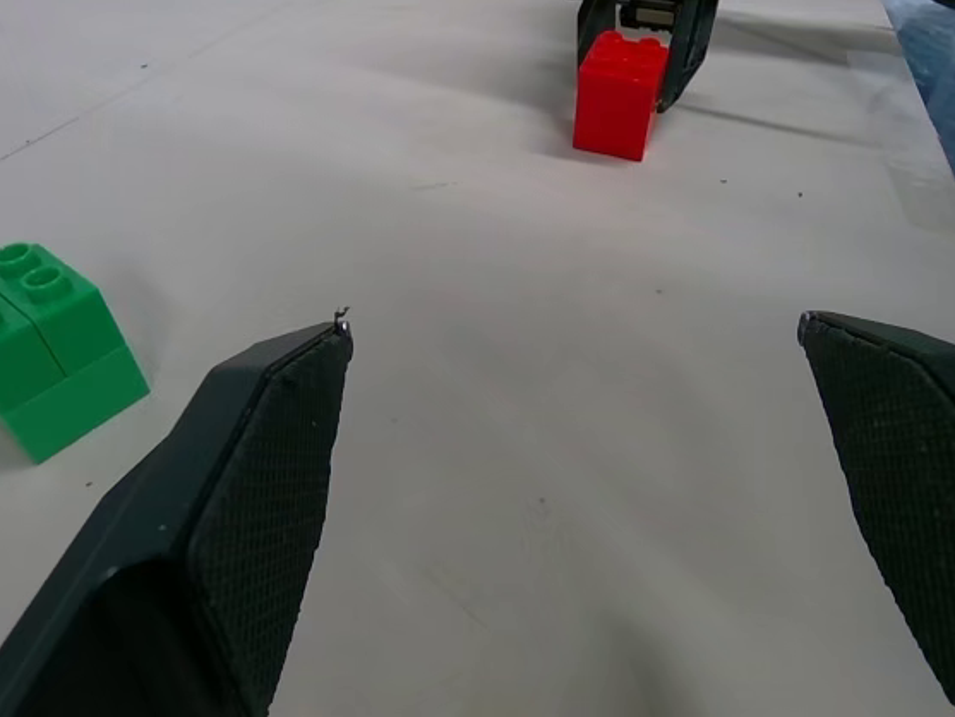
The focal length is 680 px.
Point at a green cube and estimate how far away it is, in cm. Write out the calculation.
Pixel: (59, 301)
Opposite edges: (6, 247), (103, 356)
Apparent size = √((103 − 6)² + (356 − 247)²) = 146 px
True size ≈ 3.5 cm
Depth = focal length × true size / apparent size = 680 × 3.5 / 146 = 16.3 cm
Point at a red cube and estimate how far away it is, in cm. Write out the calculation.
Pixel: (623, 69)
Opposite edges: (605, 152), (628, 40)
Apparent size = √((628 − 605)² + (152 − 40)²) = 114 px
True size ≈ 4.7 cm
Depth = focal length × true size / apparent size = 680 × 4.7 / 114 = 28.0 cm
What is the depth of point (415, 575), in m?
0.144
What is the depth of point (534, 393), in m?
0.185
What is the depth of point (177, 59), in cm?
37.3
